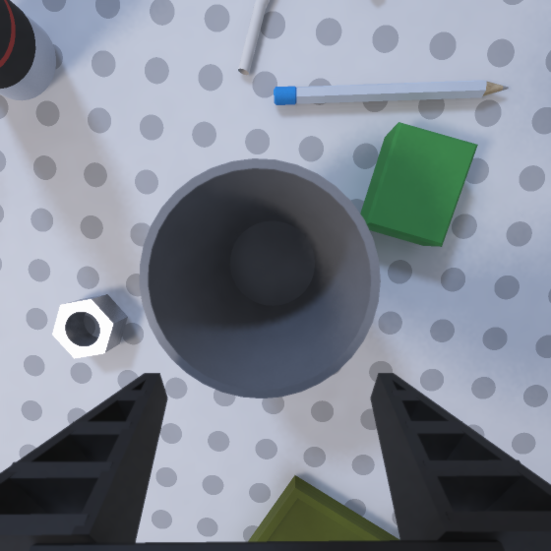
Between the cup seen at [260, 278] and the block seen at [416, 184], the one closer to the camera is the block.
The pencil seen at [385, 91] lies at roughly 17.0 cm from the camera.
Seen from the camera, the surface at [417, 57] lies at a depth of 17.5 cm.
The estimated depth of the nut seen at [78, 332] from the camera is 19.5 cm.
Relative to the camera, the surface at [504, 214] sits at a depth of 18.2 cm.
The vector from the surface at [319, 491] to the cup seen at [260, 278] has a length of 14.2 cm.
The z-distance from the camera to the surface at [6, 13] is 15.2 cm.
